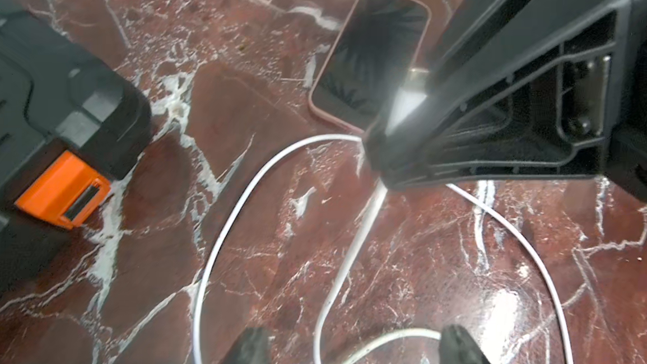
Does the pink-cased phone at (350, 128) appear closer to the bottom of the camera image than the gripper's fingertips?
no
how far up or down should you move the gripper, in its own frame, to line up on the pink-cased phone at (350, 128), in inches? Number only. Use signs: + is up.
-2.3
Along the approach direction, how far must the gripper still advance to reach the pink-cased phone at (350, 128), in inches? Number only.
8.8
